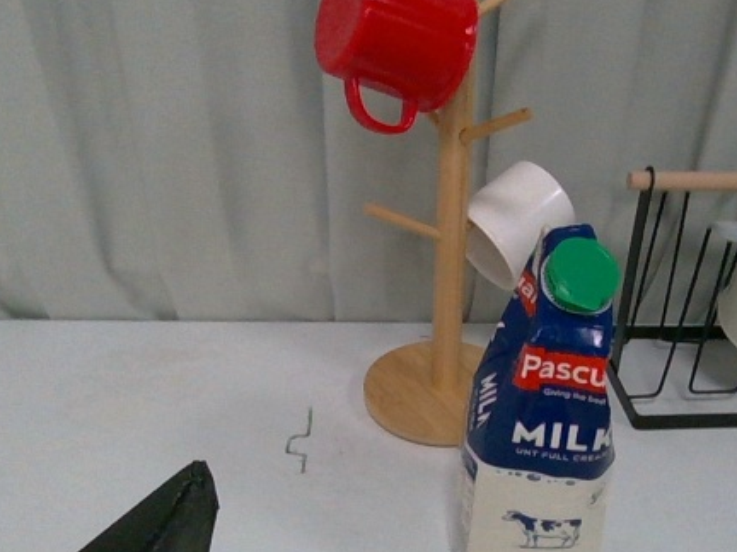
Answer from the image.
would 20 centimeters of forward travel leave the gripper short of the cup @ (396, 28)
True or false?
true

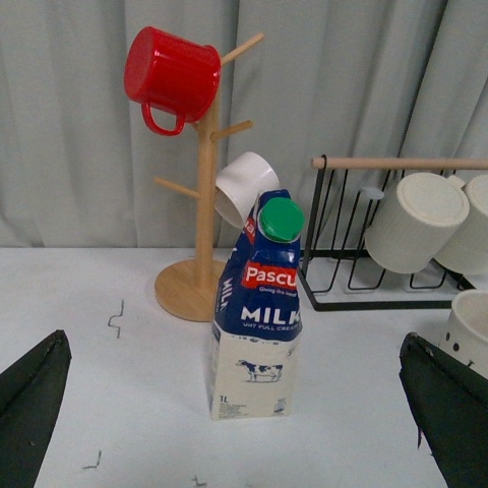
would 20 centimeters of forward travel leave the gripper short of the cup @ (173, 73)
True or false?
true

